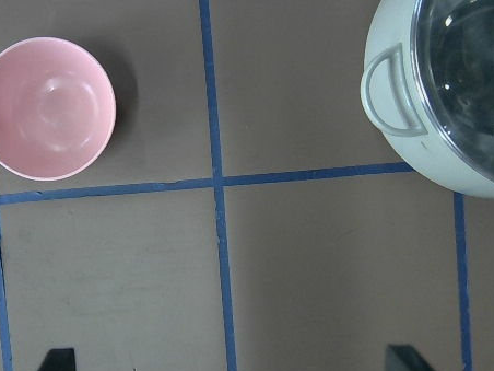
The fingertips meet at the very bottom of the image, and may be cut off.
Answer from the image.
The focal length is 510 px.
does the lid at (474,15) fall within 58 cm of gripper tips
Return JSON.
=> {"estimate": true}
